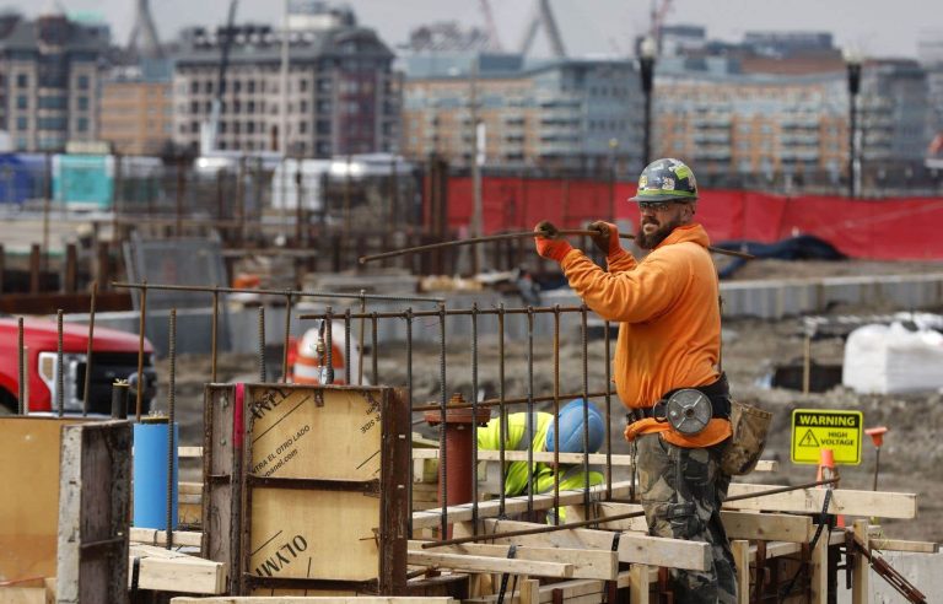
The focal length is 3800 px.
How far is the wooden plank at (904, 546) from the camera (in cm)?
1742.2
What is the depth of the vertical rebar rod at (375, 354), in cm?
1596.1
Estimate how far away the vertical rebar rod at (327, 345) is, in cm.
1475.0
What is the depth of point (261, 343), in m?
14.809
